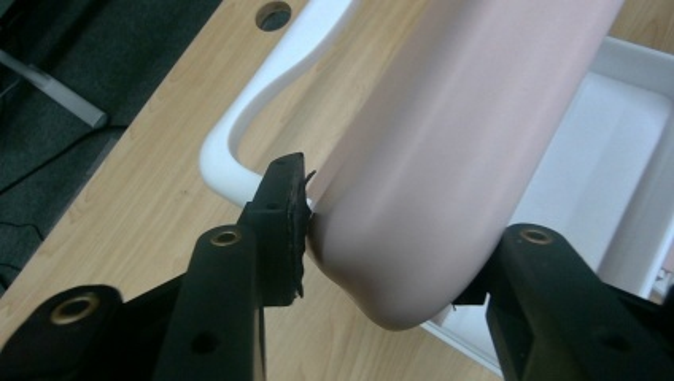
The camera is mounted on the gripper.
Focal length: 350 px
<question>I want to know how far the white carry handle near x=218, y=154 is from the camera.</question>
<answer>The white carry handle near x=218, y=154 sits about 18.1 centimetres away.</answer>
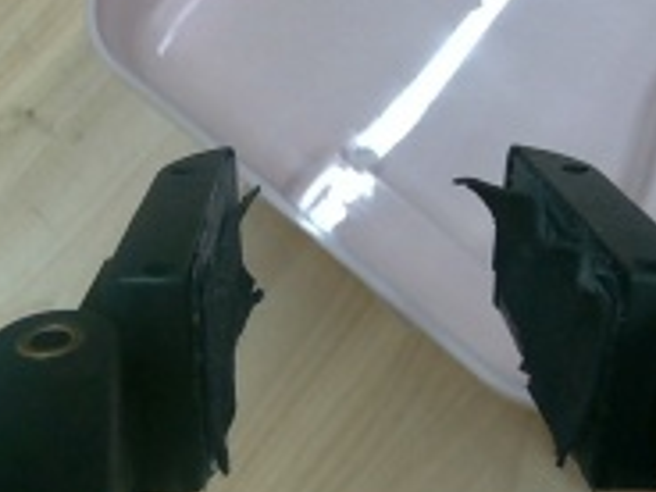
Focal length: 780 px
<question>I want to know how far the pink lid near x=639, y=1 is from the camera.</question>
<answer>The pink lid near x=639, y=1 sits about 28.6 centimetres away.</answer>
